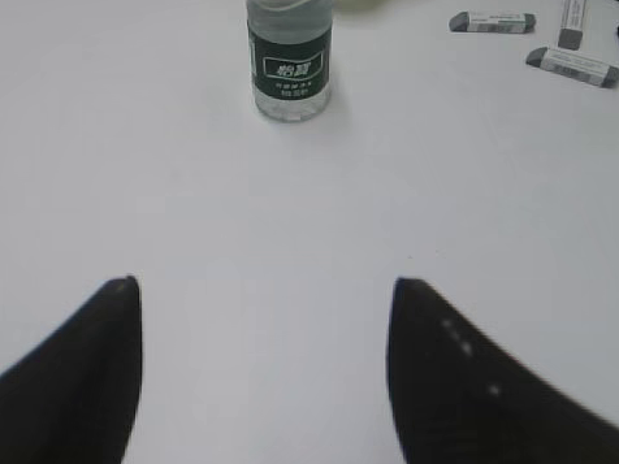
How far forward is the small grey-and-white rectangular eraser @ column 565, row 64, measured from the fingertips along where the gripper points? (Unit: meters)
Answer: 0.381 m
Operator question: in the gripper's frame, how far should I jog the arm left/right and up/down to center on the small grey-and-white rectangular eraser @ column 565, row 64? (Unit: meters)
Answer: right: 0.234 m, down: 0.037 m
